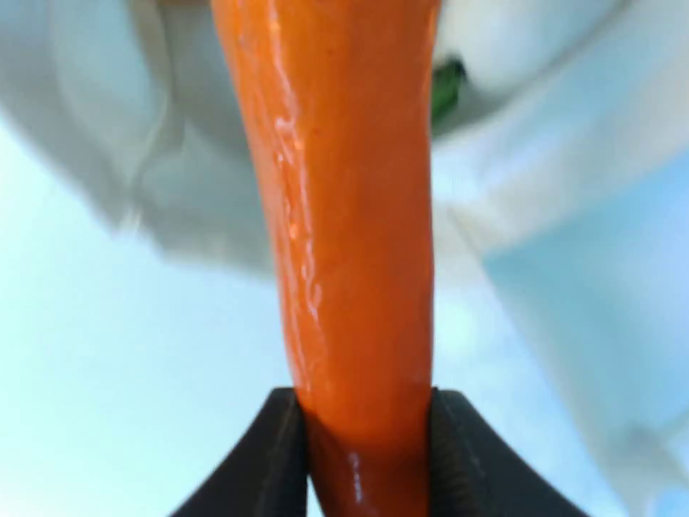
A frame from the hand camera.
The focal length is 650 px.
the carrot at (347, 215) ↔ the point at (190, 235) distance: 15.0 centimetres.
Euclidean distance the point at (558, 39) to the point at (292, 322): 15.6 centimetres.
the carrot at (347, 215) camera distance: 8.8 centimetres.
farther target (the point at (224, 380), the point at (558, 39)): The point at (224, 380).
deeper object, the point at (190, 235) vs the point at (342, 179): The point at (190, 235).
